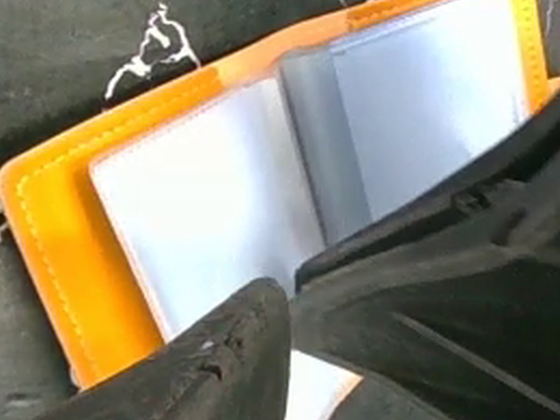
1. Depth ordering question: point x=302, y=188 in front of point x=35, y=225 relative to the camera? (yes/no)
No
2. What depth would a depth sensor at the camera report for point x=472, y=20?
24.5 cm
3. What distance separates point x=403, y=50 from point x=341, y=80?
2.0 cm
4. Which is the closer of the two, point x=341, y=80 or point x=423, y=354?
Point x=423, y=354
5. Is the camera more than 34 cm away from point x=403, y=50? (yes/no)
No
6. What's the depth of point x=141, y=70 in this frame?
22.4 cm
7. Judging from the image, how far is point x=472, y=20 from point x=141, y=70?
8.8 cm
